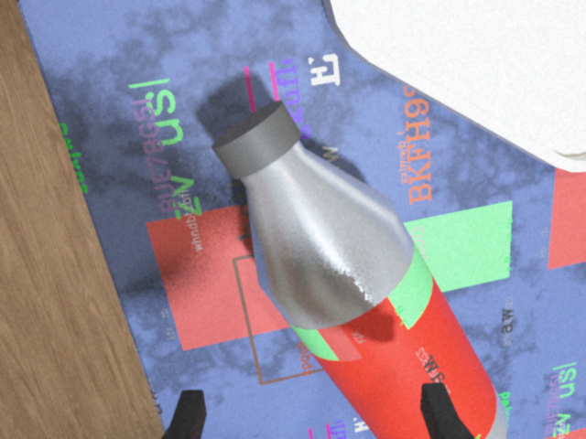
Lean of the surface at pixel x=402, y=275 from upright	54 deg
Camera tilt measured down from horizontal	67 deg
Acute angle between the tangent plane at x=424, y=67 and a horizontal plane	0 deg
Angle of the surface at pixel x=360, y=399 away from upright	43 deg
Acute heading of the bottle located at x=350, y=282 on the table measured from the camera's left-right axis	58 deg
